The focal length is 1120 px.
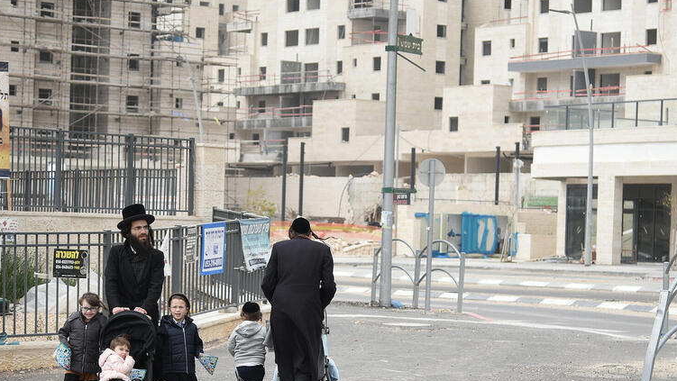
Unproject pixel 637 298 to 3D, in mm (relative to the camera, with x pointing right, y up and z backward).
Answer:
(7213, -2607, -26984)

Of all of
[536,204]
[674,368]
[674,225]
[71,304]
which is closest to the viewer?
[674,368]

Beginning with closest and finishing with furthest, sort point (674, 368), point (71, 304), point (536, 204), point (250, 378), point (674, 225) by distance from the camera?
point (250, 378) → point (674, 368) → point (71, 304) → point (674, 225) → point (536, 204)

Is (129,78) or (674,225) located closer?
(674,225)

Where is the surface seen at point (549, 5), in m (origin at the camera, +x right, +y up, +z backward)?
(14.64, 12.82, -78.12)

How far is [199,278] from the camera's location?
15.7 m

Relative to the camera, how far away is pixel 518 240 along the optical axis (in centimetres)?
4974

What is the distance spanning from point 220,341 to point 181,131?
2529 inches

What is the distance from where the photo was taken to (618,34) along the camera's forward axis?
74.8 meters

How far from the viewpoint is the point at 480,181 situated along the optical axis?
75.8 meters

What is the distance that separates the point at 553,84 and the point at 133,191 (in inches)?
2402

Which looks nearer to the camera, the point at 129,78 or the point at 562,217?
the point at 562,217

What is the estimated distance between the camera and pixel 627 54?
7076cm

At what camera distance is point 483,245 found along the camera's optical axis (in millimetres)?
52900

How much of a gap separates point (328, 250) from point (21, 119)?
210 feet

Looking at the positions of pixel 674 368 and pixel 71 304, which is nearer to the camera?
pixel 674 368

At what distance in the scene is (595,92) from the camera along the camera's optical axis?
7404 cm

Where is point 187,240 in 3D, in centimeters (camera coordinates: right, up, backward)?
(-205, -67, -1520)

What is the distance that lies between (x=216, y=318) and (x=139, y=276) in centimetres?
626

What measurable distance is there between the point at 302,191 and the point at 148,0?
16384 millimetres

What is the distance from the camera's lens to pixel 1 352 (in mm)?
12527

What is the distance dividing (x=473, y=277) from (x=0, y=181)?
17.2 metres

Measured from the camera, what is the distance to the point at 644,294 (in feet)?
92.0
